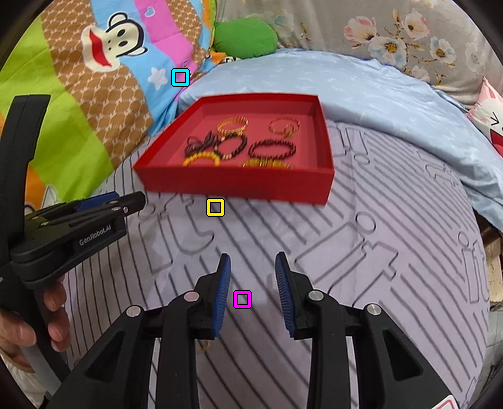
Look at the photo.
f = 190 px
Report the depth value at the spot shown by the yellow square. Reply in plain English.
The camera sees the spot shown by the yellow square at a depth of 0.220 m.
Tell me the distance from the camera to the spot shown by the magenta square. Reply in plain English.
The z-distance from the camera to the spot shown by the magenta square is 0.155 m.
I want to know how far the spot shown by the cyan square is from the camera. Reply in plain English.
Relative to the camera, the spot shown by the cyan square sits at a depth of 0.426 m.
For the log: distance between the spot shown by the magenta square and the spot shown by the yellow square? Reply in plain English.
From the spot shown by the magenta square to the spot shown by the yellow square it is 0.108 m.
